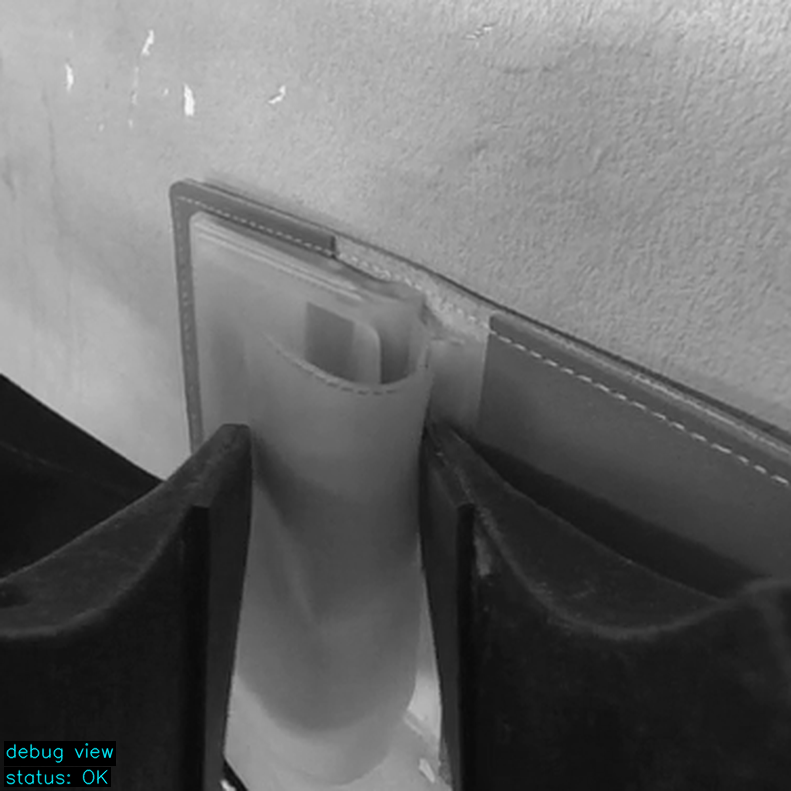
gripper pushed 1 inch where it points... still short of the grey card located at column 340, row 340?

Nope.

